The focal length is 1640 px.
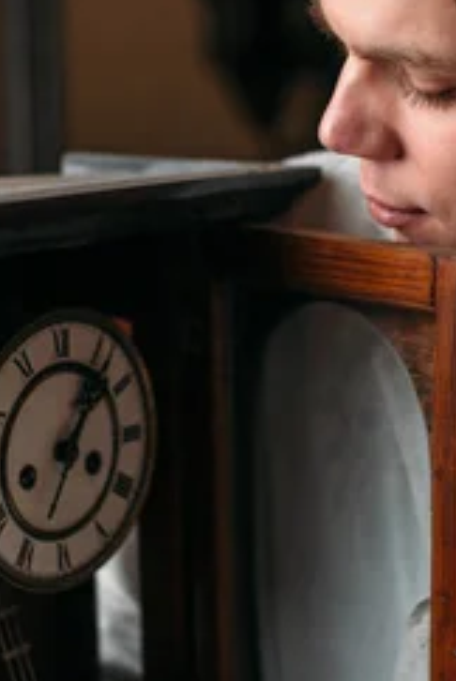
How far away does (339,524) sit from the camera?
1090 millimetres

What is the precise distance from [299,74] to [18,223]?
8.13 feet

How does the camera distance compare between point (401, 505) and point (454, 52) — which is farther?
point (401, 505)

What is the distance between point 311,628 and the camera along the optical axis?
3.70ft

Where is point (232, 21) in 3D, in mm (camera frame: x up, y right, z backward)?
(643, 10, -3346)

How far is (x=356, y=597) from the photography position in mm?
1091

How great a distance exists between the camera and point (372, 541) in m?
1.07

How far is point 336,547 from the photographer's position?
43.1 inches

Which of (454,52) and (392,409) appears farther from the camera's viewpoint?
(392,409)

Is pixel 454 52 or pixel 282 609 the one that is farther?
pixel 282 609

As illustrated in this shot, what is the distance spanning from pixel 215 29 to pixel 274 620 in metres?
2.41

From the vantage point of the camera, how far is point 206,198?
3.32 feet

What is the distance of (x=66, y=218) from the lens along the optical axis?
90 cm

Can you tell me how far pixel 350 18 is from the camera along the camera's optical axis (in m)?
0.90

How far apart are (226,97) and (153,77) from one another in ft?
0.58

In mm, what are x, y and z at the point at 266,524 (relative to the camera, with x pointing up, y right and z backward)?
(-129, 27, -1140)

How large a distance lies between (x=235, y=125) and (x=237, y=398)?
2487 mm

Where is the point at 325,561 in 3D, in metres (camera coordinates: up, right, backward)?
(-0.15, 0.07, -1.10)

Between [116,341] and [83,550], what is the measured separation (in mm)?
132

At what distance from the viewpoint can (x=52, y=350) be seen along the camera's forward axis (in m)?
0.97

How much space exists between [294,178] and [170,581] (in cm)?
29
